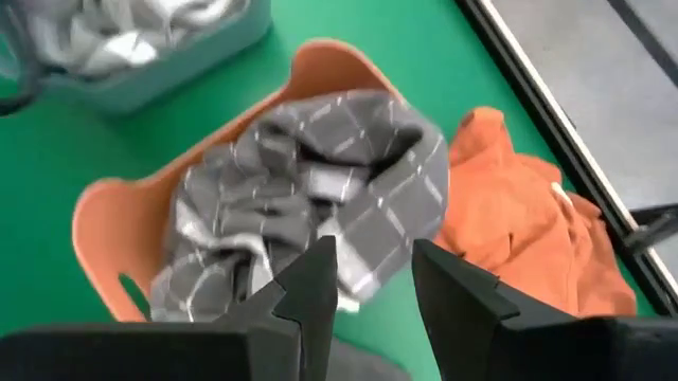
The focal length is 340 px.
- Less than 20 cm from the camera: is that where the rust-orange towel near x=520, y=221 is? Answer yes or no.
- No.
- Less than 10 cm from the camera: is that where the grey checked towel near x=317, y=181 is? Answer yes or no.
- No.
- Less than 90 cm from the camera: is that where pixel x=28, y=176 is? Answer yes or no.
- Yes.
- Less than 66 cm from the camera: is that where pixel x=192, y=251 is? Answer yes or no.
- Yes.
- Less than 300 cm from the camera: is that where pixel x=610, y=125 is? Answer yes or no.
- Yes.
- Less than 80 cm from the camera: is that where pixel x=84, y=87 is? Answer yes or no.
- Yes.
